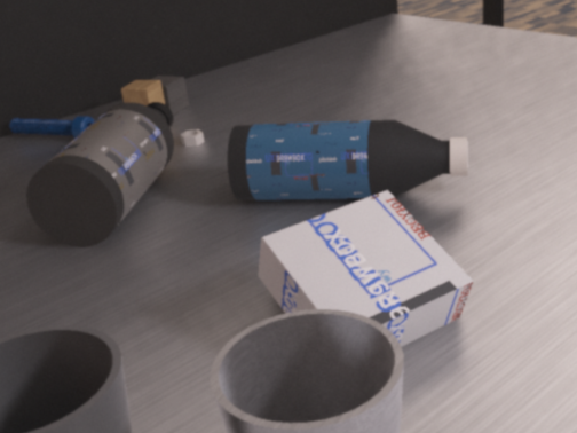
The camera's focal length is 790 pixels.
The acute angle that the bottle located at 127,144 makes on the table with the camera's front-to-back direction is 14 degrees.
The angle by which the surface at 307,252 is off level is 22 degrees.
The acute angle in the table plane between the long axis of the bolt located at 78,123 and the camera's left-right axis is 22 degrees.
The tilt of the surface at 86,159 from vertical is 66 degrees.
